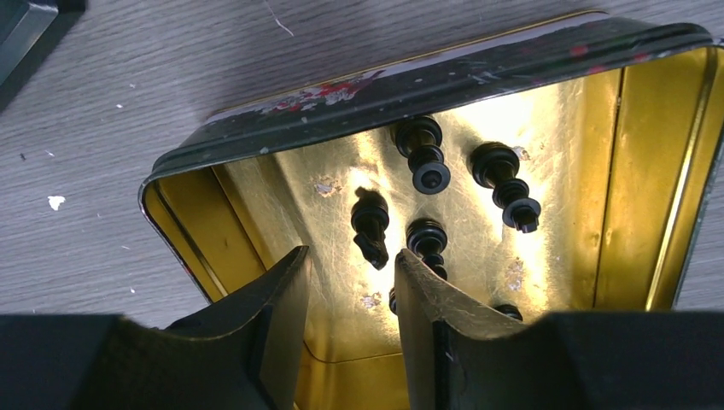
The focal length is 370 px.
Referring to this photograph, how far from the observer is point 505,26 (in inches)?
5.24

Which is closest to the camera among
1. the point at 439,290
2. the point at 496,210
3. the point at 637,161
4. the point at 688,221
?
the point at 439,290

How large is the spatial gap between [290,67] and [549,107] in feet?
0.339

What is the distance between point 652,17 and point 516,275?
12.5 cm

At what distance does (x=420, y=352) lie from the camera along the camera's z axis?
8.7cm

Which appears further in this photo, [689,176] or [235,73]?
[235,73]

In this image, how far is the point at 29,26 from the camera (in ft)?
0.400

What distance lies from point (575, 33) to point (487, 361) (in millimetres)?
108

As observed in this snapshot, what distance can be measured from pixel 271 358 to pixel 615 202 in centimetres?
16.3

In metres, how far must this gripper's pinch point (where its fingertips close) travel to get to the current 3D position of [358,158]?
0.042

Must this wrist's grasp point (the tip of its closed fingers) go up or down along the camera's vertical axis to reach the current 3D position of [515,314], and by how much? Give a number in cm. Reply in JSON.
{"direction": "down", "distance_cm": 4.1}

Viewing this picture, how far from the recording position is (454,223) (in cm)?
17.9

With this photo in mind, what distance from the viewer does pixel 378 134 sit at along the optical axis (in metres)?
0.154

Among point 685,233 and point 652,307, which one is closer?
point 685,233

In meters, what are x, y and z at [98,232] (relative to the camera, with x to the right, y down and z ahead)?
(-0.134, 0.012, 0.189)

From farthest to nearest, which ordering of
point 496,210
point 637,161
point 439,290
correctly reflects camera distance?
point 496,210, point 637,161, point 439,290

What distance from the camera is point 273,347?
82 millimetres

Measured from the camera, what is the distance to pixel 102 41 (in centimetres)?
13.8

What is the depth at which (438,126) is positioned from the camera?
0.477ft

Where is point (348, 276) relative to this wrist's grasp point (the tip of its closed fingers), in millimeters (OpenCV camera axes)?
(-2, 18, 49)

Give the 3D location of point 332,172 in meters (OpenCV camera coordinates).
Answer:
(-0.011, -0.016, 0.164)

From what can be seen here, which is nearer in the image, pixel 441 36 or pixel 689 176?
pixel 689 176

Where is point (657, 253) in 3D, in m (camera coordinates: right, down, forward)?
(0.112, 0.016, 0.137)

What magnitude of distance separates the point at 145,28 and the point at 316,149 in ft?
0.253

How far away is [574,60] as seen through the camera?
3.69 inches

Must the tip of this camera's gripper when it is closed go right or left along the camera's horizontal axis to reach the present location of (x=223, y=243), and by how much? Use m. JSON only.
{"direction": "left", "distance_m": 0.053}

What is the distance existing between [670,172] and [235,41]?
0.523 ft
